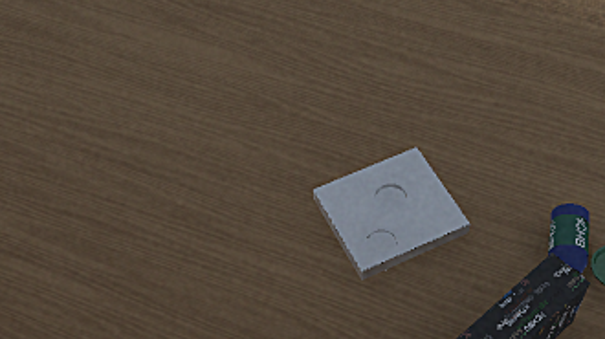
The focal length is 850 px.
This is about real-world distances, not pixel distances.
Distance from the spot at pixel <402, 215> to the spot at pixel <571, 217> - 0.197 m
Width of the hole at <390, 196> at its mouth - 0.039 m
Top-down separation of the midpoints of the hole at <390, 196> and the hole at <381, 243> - 0.068 m
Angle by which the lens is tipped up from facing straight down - 38 deg
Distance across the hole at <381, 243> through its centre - 0.037 m
